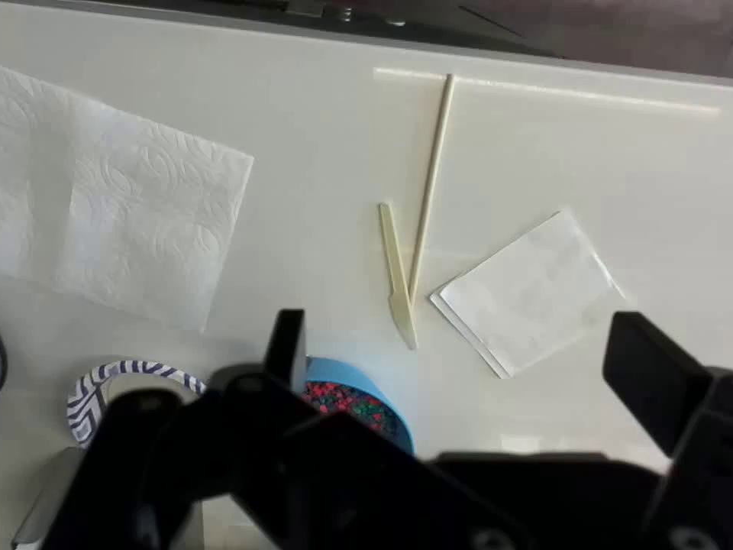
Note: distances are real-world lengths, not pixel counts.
Pixel column 28, row 83 and pixel column 686, row 37 sit about 122.4 cm from each other.
Pixel column 438, row 56 and pixel column 572, row 380 sit about 32.7 cm from each other.
Pixel column 579, row 24 and pixel column 524, row 130 sit about 88.4 cm from each other.
In camera coordinates, pixel column 228, row 500 has a depth of 61.2 cm.
Looking through the camera, pixel column 579, row 24 is about 114.3 cm away.
The photo places pixel column 572, row 380 at a depth of 53.9 cm.
From the camera's viewpoint, the farther of pixel column 686, row 37 and pixel column 438, row 56 is pixel column 686, row 37.
Looking through the camera, pixel column 524, row 130 is about 41.8 cm away.
